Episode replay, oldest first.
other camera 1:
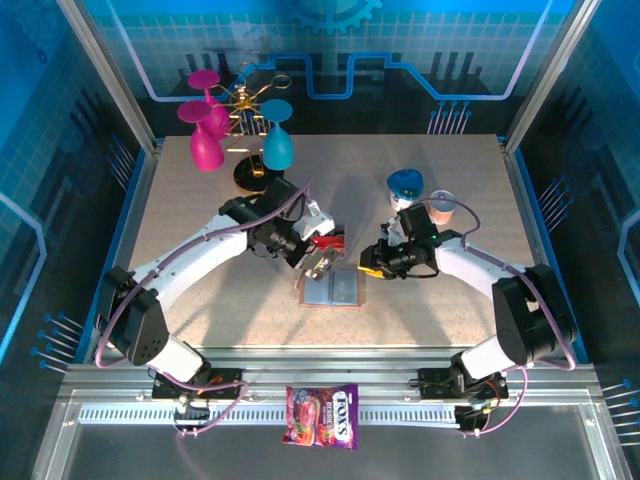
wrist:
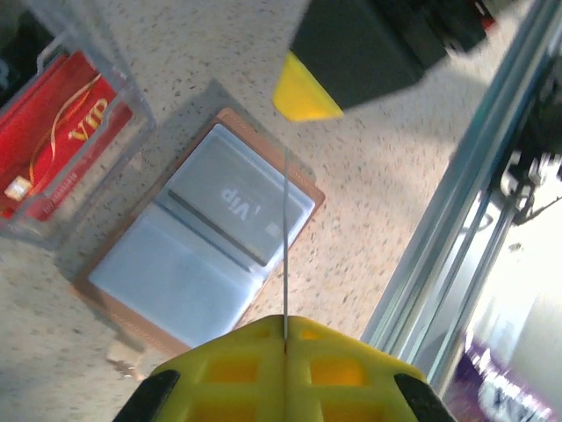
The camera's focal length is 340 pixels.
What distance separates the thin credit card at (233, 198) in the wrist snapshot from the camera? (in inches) 9.4 inches
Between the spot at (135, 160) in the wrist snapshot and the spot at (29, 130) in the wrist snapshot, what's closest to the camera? The spot at (29, 130) in the wrist snapshot
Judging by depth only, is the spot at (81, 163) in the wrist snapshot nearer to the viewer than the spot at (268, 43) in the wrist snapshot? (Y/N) Y
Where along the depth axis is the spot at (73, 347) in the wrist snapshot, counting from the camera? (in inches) 8.2 inches
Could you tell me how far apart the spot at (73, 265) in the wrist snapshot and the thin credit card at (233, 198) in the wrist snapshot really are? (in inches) 4.3 inches
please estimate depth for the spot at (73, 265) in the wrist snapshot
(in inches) 8.3 inches
